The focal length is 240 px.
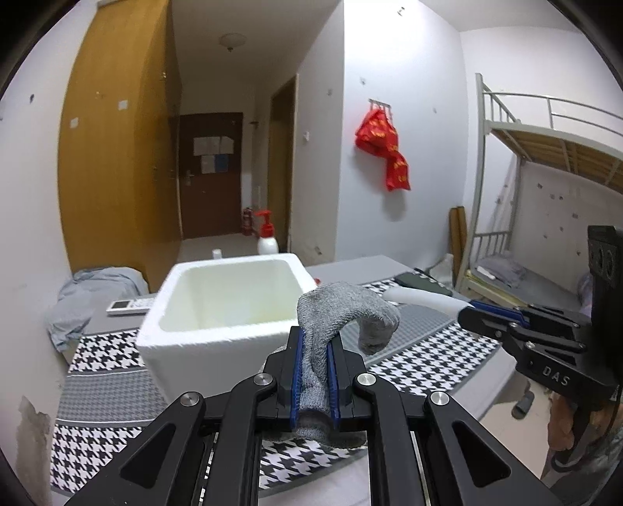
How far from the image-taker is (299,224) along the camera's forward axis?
2.147 metres

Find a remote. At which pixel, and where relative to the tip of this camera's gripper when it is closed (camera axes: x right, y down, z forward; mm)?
(131, 306), offset (-419, 46, 301)

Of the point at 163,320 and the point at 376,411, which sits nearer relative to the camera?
the point at 376,411

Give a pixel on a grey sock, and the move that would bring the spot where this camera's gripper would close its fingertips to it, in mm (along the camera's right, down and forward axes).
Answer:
[343,311], offset (15, -14, -13)

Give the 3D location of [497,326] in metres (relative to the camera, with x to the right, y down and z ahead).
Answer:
(0.132, 0.040, 0.132)

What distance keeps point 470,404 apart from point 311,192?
180.4 cm

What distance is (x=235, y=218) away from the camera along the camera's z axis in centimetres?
381.0

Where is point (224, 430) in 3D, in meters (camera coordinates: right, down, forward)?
(-0.026, 0.046, 0.054)

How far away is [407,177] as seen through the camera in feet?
5.174

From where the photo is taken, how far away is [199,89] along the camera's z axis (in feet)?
8.696

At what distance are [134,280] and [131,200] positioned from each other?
1.511 ft

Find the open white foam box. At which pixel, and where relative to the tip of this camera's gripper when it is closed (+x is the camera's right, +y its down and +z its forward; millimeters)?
(222,300), offset (-127, 6, 189)

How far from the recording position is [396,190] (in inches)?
66.83

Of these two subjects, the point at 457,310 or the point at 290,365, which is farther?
the point at 457,310

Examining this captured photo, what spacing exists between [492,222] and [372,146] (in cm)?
154.0

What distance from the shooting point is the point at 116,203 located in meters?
0.992

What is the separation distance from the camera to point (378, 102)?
1.347 metres

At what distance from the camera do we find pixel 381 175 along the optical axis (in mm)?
1590

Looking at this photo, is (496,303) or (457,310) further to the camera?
(496,303)

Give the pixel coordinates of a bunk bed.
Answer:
(566,148)

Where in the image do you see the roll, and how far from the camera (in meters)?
(421, 298), 0.195 meters

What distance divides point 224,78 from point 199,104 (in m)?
0.569
